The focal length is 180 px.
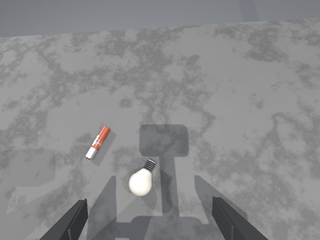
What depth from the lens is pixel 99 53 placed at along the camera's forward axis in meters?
0.292

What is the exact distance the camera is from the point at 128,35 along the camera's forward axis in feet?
0.999

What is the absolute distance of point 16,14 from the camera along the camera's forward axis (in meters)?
1.298

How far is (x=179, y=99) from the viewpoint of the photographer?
0.821ft

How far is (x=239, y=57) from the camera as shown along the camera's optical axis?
0.900 feet

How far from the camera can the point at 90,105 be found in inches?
9.93

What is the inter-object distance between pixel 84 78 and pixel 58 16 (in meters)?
1.347

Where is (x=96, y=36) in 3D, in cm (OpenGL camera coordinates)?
(-11.1, 14.6, -30.8)

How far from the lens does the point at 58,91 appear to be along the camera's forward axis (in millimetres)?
265

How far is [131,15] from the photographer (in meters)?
1.215

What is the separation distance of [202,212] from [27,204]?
201 mm

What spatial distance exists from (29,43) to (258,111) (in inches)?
15.30

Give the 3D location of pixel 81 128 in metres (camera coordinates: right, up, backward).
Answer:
(-0.108, -0.011, -0.238)

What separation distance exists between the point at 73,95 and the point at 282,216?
29.2cm

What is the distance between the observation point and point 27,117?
0.817 feet

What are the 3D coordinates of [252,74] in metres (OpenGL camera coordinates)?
(0.126, 0.063, -0.261)
